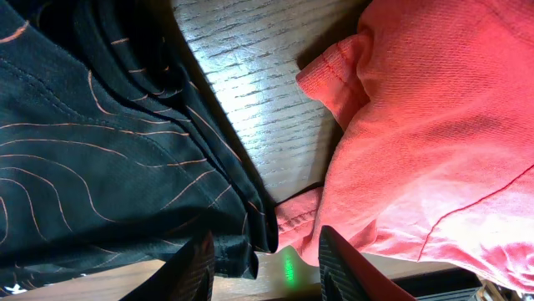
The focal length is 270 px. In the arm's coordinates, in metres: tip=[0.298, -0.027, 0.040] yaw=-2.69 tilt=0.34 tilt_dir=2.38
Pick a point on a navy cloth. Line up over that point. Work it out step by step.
Navy cloth: at (125, 180)
Going straight down, the gripper lands at: (251, 145)
Gap right in the image ≈ -0.065 m
Gap up in the image ≈ -0.015 m
Image right, in the arm's axes = (cos(yaw), sin(yaw)) = (cos(-2.69), sin(-2.69)) = (-0.900, -0.436)
Image up, in the arm's axes = (-sin(yaw), cos(yaw)) = (0.436, -0.900)
Move = gap right × image right + gap up × image up = -0.065 × (-0.900, -0.436) + (-0.015) × (0.436, -0.900) = (0.052, 0.042) m
Goal = tip + move = (0.298, -0.027) + (0.052, 0.042) = (0.350, 0.015) m
Length of the move = √(0.052² + 0.042²) = 0.067 m
Lined up already (within 0.02 m)? 0.067 ≥ 0.02, so no
